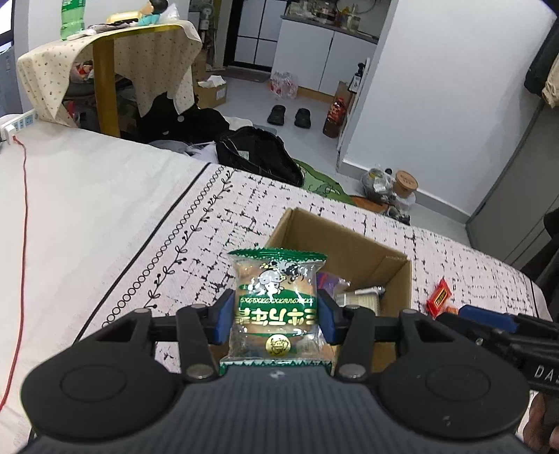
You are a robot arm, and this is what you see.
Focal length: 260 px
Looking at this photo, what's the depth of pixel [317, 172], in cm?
approximately 138.0 cm
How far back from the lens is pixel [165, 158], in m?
approximately 0.470 m
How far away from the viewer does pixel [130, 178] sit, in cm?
approximately 41.8 cm
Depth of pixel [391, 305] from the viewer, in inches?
approximately 10.4 in
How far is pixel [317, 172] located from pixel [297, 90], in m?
approximately 1.330 m
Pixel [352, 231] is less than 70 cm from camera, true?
yes
